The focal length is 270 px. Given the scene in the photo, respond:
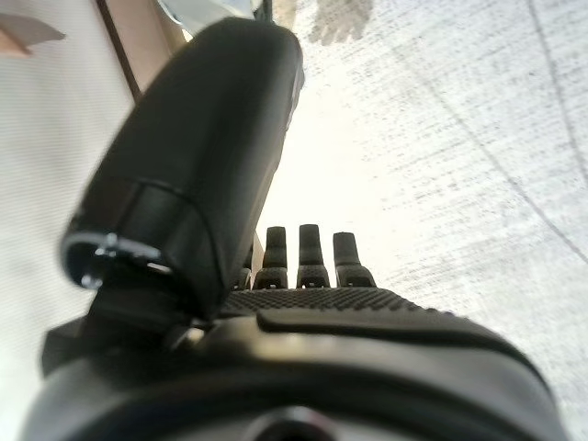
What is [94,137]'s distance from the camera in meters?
0.37

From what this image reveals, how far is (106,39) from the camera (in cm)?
39.6

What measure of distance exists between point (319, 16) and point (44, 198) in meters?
0.53

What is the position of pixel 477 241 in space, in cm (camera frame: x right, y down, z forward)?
(39.9, 4.4, 53.9)

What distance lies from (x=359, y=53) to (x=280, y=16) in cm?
16.6

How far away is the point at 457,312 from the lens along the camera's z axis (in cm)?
57.2

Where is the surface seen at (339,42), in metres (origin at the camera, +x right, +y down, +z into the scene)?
(0.126, -0.326, 0.516)

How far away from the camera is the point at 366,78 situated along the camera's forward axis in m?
0.52

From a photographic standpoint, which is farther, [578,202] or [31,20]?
[578,202]

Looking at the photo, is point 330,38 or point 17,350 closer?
point 17,350

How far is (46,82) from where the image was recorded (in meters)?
0.34

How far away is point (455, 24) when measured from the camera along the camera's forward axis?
1.542ft

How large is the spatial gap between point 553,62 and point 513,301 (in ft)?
1.43

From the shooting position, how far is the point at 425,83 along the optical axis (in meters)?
0.50

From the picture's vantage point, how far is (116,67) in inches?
15.77

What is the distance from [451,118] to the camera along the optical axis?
1.663ft

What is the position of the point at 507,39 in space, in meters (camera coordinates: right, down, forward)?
(0.397, -0.300, 0.459)

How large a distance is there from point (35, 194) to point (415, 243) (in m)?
0.62

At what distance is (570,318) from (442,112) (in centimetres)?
47.2

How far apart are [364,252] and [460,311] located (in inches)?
8.88
